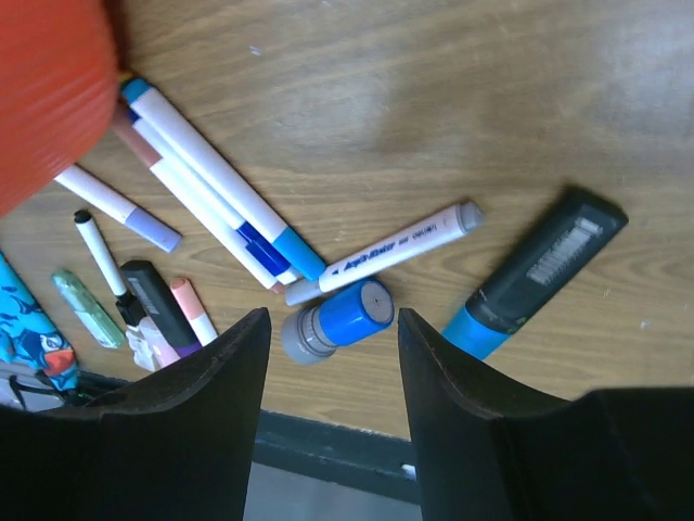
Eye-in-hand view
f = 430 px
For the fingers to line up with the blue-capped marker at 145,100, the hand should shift 8.2 centimetres left.
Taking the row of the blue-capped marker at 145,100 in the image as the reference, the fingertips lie below it.
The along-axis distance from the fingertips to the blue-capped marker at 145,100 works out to 9.1 centimetres.
